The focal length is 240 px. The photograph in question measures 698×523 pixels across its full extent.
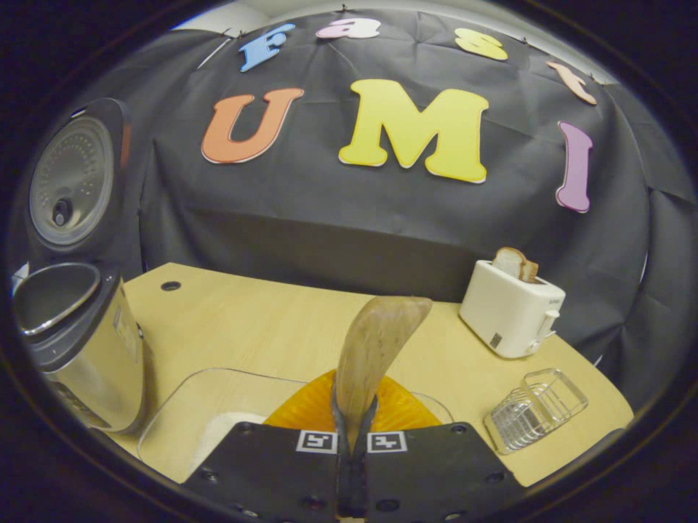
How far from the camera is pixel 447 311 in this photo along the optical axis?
54.0 centimetres

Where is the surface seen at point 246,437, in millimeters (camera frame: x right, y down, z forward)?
(-36, 68, 54)

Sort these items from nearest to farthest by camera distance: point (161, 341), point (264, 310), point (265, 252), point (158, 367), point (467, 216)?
point (158, 367) → point (161, 341) → point (264, 310) → point (467, 216) → point (265, 252)

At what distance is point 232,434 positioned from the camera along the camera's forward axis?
0.054 meters

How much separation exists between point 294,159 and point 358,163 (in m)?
0.173

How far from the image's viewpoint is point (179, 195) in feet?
2.210

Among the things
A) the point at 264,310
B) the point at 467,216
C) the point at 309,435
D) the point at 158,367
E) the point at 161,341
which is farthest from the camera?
the point at 467,216

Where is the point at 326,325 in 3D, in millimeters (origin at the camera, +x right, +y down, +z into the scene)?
(-42, 132, 426)

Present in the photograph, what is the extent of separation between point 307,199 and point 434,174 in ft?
1.066

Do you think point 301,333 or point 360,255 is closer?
point 301,333

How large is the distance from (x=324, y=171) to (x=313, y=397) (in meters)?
0.590

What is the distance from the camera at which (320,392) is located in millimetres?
99

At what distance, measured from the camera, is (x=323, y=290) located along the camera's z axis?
57.8 centimetres

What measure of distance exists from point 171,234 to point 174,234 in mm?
21

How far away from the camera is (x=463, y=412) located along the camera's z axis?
8.68 inches

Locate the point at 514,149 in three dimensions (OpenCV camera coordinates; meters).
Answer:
(0.427, -0.347, 0.450)

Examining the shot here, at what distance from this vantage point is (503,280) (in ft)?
1.282

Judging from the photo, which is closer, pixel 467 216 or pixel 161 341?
pixel 161 341

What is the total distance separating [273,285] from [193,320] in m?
0.246

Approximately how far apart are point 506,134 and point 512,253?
0.376m

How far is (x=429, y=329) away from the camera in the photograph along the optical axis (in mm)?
447

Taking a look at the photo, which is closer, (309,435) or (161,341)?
(309,435)

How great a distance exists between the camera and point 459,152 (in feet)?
1.620
